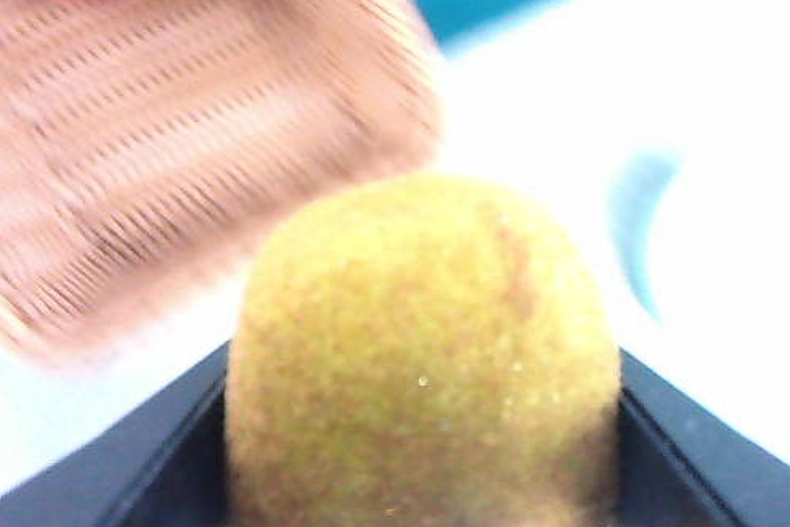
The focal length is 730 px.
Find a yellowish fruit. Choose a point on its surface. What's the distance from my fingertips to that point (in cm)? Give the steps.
Where the fingertips would meet: at (424, 349), depth ≈ 12.3 cm
Yellowish fruit: at (423, 368), depth ≈ 8.0 cm
Ahead = object depth − fingertip depth = 8.0 − 12.3 = -4.3 cm
Right of the fingertips ≈ 0.0 cm
Down from the fingertips ≈ -0.8 cm
Distance = √(ahead² + right² + down²) = √((-4.3)² + 0.0² + (-0.8)²) = 4.4 cm
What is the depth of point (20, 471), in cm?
32.1
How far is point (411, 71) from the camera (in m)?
0.299
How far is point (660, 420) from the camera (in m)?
0.089
